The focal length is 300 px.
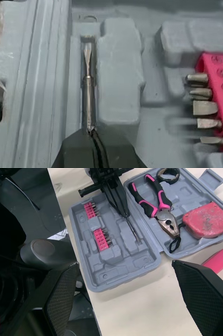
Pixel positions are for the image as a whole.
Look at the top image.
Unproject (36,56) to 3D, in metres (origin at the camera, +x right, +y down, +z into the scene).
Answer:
(-0.032, -0.012, 0.127)

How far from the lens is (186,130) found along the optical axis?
127mm

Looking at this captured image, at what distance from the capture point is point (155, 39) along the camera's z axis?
0.154 metres

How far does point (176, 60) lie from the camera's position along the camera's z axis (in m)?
0.139

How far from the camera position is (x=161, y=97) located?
13.4 cm

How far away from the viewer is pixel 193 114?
13.2 centimetres

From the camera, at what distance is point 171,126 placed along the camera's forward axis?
12.7 cm

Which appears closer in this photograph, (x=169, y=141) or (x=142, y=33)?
(x=169, y=141)

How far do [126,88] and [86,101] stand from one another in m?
0.016

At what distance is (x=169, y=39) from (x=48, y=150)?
3.01 inches

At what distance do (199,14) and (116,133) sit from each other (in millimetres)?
107

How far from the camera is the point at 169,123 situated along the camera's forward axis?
0.128 meters

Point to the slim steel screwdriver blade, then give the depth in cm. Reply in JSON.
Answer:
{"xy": [87, 88], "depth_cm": 12.1}

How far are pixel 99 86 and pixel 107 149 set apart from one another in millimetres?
41

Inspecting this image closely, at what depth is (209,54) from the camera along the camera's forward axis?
0.140 meters

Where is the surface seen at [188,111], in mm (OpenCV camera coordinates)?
(32, 12, 133)

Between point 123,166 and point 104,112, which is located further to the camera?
point 104,112

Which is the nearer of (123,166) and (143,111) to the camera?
(123,166)
